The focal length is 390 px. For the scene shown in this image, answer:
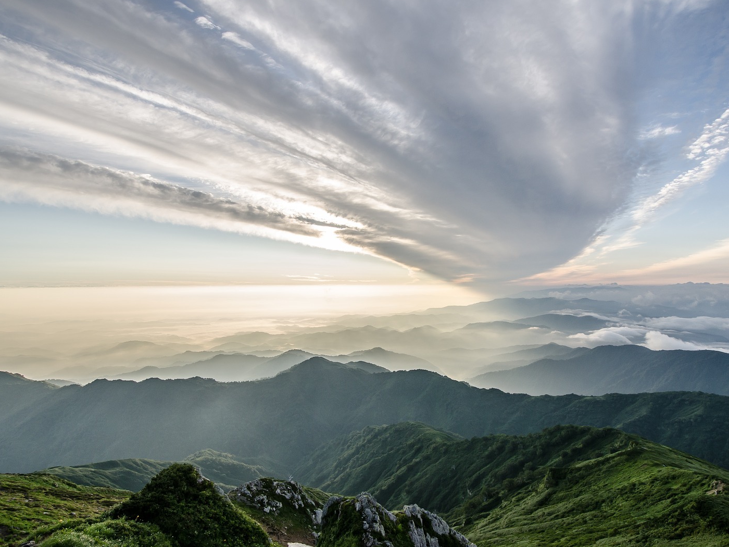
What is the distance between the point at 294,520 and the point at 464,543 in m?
35.9

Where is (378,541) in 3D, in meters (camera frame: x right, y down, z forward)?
(1.77, 31.93, 43.94)

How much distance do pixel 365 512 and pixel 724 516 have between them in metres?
72.8

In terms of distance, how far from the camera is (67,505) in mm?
55233

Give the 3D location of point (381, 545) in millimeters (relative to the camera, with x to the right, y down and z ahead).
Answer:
(2082, 31637, 42786)

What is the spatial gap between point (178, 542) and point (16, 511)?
104 ft

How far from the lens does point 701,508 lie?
75.2 meters

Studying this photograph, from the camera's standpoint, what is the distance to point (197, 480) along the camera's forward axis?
35299 millimetres

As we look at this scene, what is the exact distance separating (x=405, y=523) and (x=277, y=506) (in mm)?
36420

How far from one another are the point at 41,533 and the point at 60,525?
110 cm

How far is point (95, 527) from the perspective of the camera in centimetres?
2398

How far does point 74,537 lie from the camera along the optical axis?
21370 mm

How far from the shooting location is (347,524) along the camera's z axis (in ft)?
154

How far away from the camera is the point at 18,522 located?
1502 inches

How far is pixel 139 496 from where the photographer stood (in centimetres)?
3099

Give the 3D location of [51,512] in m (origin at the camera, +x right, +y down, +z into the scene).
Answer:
(-36.81, 29.02, 45.48)

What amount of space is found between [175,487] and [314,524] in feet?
177

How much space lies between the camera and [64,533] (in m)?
22.2
